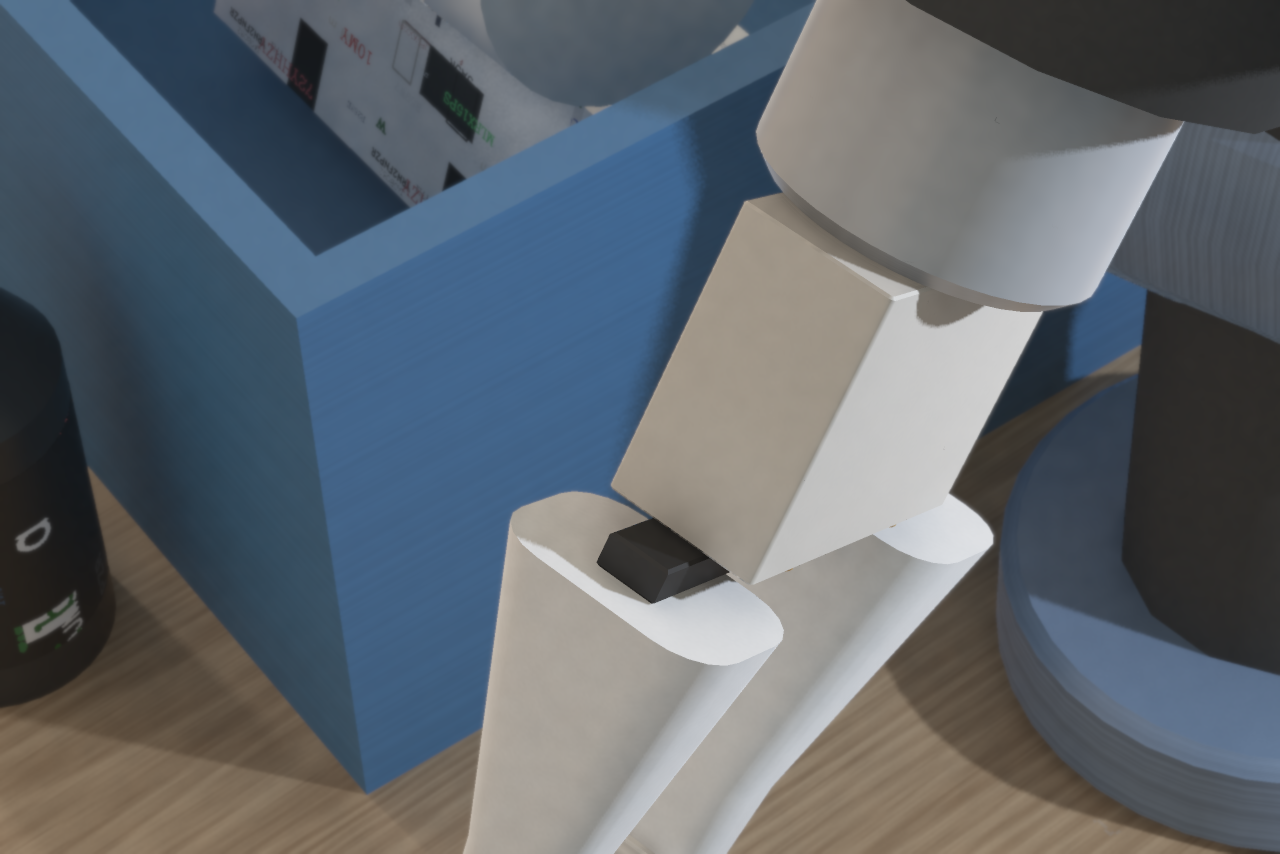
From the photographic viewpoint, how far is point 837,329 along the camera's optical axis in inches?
19.67

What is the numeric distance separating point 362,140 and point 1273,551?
30.8 centimetres

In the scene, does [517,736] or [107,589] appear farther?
[107,589]

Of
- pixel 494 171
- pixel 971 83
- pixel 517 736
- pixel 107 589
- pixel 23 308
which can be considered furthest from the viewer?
pixel 107 589

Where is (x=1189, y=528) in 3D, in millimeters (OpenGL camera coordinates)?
(130, -24, -845)

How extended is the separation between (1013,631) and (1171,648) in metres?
0.041

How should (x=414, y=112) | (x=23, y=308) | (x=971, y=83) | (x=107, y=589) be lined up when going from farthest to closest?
(x=414, y=112), (x=107, y=589), (x=23, y=308), (x=971, y=83)

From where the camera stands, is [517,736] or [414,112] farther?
[414,112]

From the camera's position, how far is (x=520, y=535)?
1.681 feet

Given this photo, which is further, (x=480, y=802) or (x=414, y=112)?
(x=414, y=112)

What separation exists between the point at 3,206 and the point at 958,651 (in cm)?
27.1

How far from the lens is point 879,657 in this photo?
0.578m

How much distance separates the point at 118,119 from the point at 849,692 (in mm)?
299

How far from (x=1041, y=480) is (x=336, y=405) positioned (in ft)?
0.676

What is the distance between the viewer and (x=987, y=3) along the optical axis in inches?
18.54

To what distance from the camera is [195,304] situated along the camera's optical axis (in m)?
0.823

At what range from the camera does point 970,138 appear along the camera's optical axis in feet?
1.612

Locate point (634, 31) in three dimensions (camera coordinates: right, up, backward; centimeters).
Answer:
(-0.1, 9.6, -87.2)

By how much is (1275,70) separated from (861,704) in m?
0.441

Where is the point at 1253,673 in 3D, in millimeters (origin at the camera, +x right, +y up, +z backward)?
(148, -60, -865)

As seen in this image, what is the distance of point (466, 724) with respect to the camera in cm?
90.0

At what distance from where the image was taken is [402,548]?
2.755 feet

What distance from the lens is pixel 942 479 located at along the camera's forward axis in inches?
22.03
